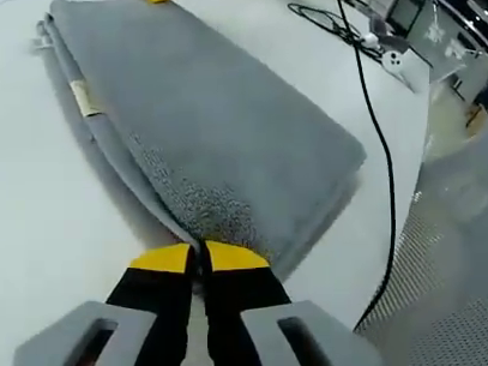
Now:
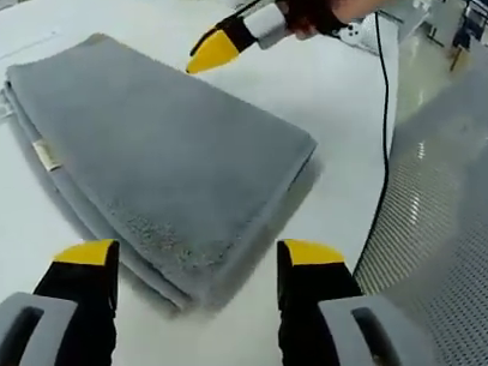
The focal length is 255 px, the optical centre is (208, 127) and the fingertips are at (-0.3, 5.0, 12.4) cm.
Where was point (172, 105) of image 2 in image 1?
[225, 77]
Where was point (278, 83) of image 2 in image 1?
[321, 89]
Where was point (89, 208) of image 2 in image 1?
[130, 164]
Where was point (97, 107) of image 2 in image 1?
[151, 61]
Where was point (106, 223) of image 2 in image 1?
[149, 189]
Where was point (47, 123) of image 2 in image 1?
[92, 65]
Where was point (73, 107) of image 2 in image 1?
[124, 55]
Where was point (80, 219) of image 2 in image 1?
[118, 174]
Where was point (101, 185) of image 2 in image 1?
[150, 142]
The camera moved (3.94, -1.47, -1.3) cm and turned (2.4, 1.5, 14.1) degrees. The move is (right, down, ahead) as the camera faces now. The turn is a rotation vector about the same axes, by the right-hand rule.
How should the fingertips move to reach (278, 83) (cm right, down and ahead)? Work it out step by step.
In image 1: (321, 89)
Lens distortion: too large to triangulate
Depth by eye ≈ 33.9 cm
Right of the camera ≈ 9.7 cm
Down from the camera ≈ -6.1 cm
Offset = (right, down, depth) − fingertips = (9.7, -6.1, 33.9) − (-0.3, 5.0, 12.4) = (10.0, -11.1, 21.5) cm
Is that point where the fingertips would close? no
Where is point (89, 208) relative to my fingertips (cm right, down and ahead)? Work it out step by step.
In image 1: (130, 164)
Lens distortion: too large to triangulate
Depth by eye ≈ 15.5 cm
Right of the camera ≈ -8.2 cm
Down from the camera ≈ 5.5 cm
Offset = (right, down, depth) − fingertips = (-8.2, 5.5, 15.5) − (-0.3, 5.0, 12.4) = (-7.9, 0.5, 3.1) cm
Is that point where the fingertips would close? no
